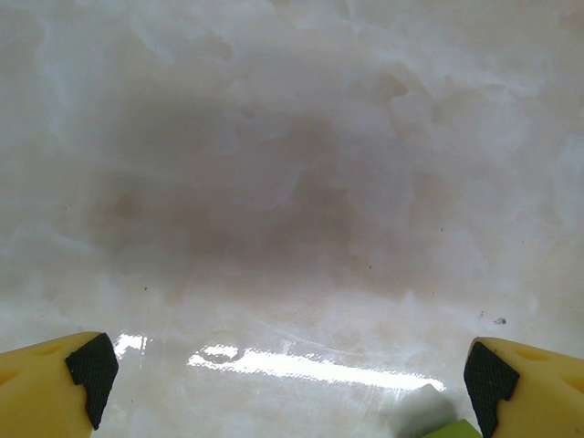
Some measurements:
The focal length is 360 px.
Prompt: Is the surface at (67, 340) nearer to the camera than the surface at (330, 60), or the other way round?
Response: the surface at (67, 340)

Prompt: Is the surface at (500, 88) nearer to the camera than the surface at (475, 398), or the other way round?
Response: the surface at (475, 398)

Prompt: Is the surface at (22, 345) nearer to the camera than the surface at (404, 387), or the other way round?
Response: the surface at (22, 345)

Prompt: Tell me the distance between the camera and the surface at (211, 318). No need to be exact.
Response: 139 mm

